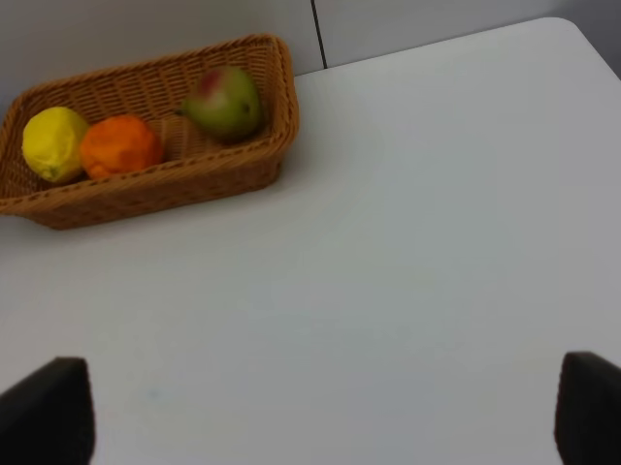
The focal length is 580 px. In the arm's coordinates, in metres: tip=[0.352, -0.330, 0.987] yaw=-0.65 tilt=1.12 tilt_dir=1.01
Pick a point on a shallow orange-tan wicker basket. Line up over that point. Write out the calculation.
Shallow orange-tan wicker basket: at (201, 170)
Spot straight below the gripper: below the picture
Offset right in the picture ≈ -0.132 m
Offset up in the picture ≈ 0.312 m
Picture right, in the arm's axes = (cos(yaw), sin(yaw)) = (cos(-0.65), sin(-0.65)) = (0.796, -0.605)
Picture up, in the arm's axes = (-sin(yaw), cos(yaw)) = (0.605, 0.796)
Move = offset right * picture right + offset up * picture up = -0.132 * (0.796, -0.605) + 0.312 * (0.605, 0.796) = (0.084, 0.328) m
New position = tip + move = (0.352, -0.330) + (0.084, 0.328) = (0.436, -0.002) m
Length of the move = sqrt(0.084^2 + 0.328^2) = 0.339 m
Already lined up (within 0.02 m)? 0.339 >= 0.02, so no
